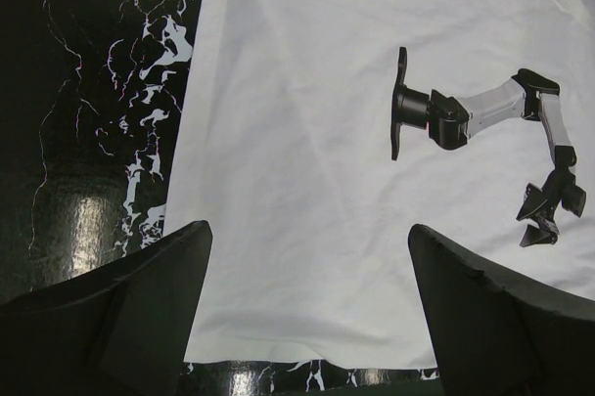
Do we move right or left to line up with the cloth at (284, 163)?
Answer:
left
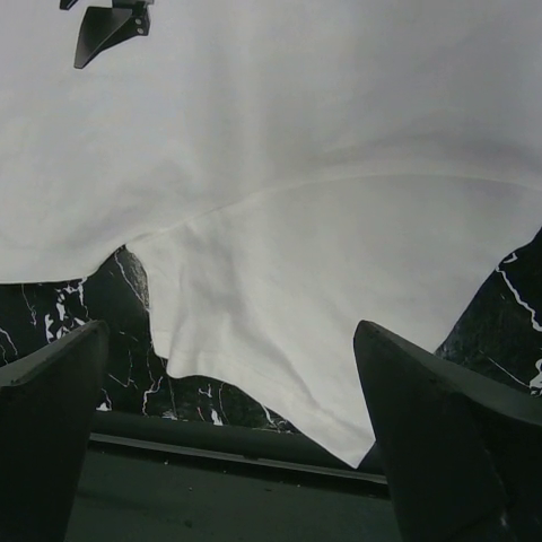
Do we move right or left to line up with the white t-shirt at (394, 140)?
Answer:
right
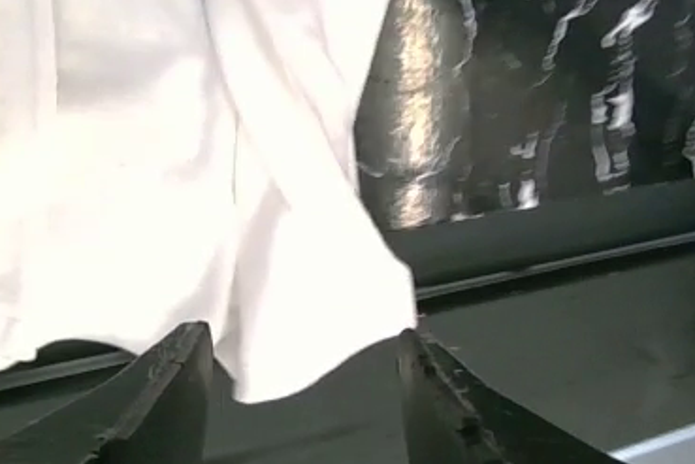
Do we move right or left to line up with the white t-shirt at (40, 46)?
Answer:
left
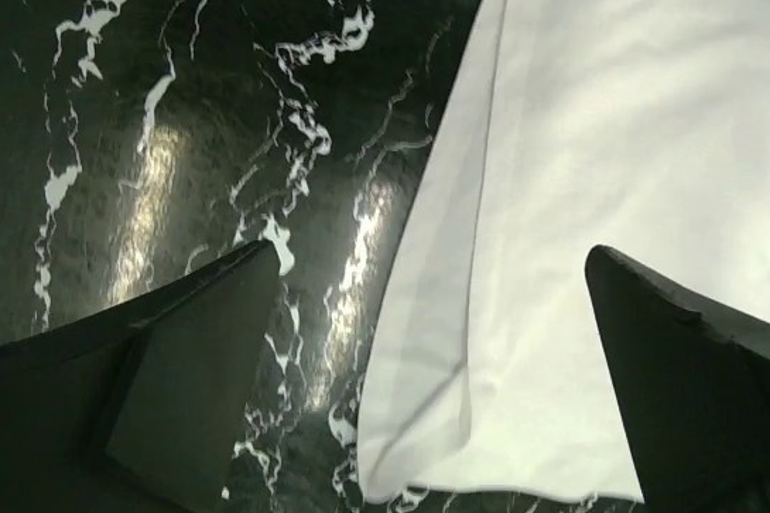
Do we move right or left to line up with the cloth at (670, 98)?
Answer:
right
